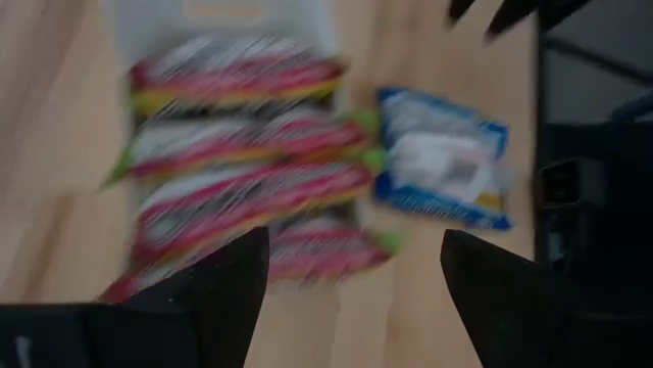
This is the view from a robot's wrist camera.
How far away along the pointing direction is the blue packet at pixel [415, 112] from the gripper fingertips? approx. 21.3 cm
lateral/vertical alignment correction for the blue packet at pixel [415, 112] right by 6.9 cm / up by 1.5 cm
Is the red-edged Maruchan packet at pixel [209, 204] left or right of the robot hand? left
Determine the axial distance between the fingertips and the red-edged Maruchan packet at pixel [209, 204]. approx. 5.6 cm
